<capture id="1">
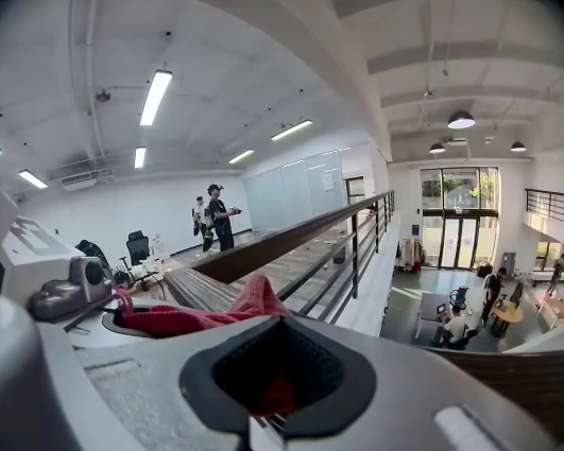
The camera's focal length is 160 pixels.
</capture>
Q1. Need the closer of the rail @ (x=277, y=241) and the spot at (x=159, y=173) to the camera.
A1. The rail @ (x=277, y=241) is the nearer one.

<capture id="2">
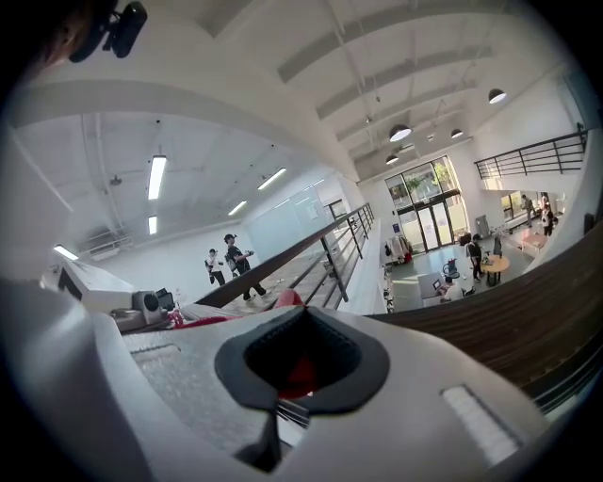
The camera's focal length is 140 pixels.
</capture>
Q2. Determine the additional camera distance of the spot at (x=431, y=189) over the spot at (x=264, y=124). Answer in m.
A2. It's 4.11 metres farther away.

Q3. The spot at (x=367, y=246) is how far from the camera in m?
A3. Estimated at 3.02 metres.

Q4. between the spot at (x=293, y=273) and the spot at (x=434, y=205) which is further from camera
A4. It's the spot at (x=434, y=205).

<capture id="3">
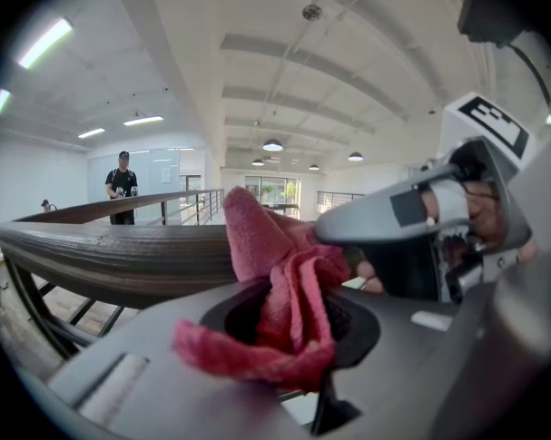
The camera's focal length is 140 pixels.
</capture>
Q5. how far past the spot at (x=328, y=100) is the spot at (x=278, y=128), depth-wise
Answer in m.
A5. 1.50 metres.

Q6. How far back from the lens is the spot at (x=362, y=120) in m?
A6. 3.43 metres, roughly.

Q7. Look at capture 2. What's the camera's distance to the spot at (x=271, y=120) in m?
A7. It's about 1.06 metres away.

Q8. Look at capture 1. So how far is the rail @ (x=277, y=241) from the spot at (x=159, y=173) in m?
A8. They're about 5.45 metres apart.

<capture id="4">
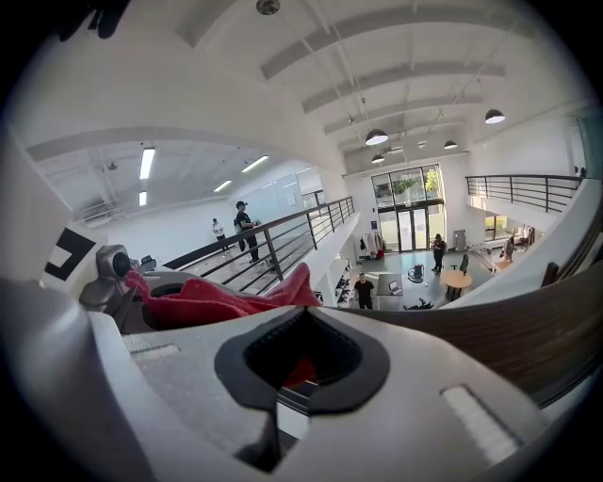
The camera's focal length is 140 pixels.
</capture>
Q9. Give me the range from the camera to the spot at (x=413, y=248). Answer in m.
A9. It's roughly 6.39 metres from the lens.

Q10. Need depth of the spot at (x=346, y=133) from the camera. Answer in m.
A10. It's roughly 4.43 metres from the lens.

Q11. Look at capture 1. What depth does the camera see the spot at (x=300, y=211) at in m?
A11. About 5.11 metres.

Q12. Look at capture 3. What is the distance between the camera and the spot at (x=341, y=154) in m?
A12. Maybe 5.77 metres.

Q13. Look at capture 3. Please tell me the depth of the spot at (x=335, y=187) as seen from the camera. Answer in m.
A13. It's roughly 6.68 metres from the lens.

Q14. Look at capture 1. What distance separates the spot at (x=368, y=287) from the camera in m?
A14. That's 1.44 metres.

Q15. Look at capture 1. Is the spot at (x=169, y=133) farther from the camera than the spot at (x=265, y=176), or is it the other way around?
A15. The spot at (x=265, y=176) lies farther out.

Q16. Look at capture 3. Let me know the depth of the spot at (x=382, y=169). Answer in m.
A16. It's 4.08 metres away.

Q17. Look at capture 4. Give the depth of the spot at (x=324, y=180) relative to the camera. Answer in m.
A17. 4.43 metres from the camera.

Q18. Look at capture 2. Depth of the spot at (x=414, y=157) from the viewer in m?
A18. Its depth is about 4.80 metres.

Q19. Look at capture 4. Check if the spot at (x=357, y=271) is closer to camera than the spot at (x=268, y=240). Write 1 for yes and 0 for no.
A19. 0

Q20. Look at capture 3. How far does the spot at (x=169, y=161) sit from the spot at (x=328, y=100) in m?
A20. I'd say 4.97 metres.

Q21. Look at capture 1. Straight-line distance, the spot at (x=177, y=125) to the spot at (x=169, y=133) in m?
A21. roughly 0.42 metres

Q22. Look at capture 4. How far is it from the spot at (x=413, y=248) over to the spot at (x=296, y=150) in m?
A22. The distance is about 7.32 metres.

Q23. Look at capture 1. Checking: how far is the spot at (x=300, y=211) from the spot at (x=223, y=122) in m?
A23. approx 3.44 metres

